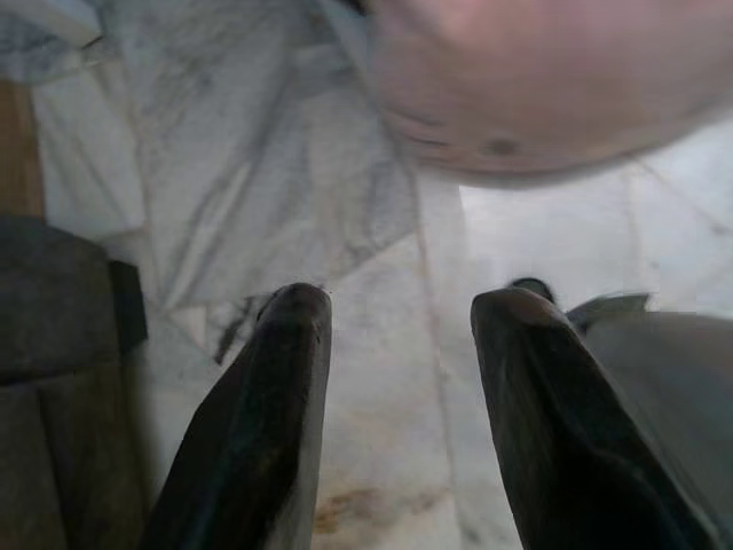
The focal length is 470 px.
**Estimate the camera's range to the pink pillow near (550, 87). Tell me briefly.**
The camera is separated from the pink pillow near (550, 87) by 15 in.

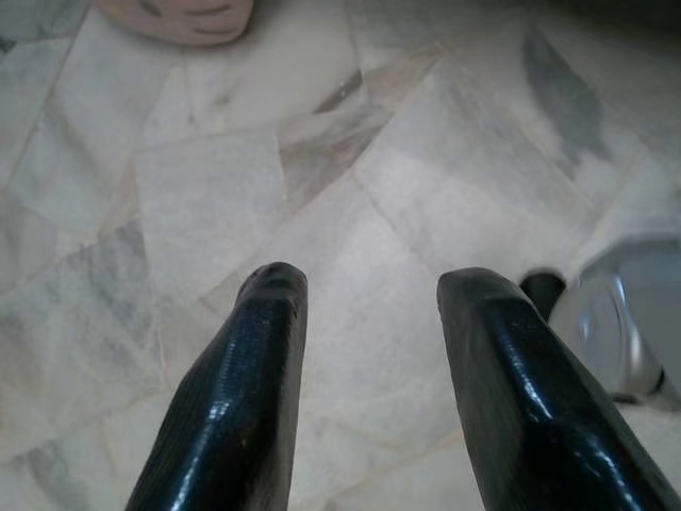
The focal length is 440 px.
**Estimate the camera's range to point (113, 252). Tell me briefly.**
The camera is separated from point (113, 252) by 31 in.

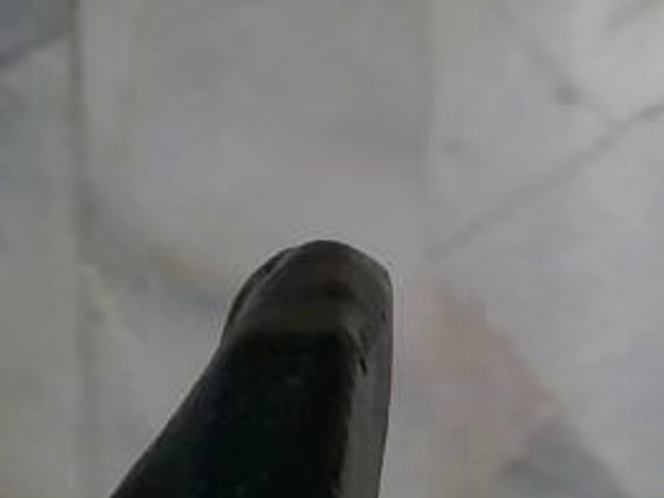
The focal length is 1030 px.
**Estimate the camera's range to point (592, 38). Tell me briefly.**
The camera is separated from point (592, 38) by 24 in.

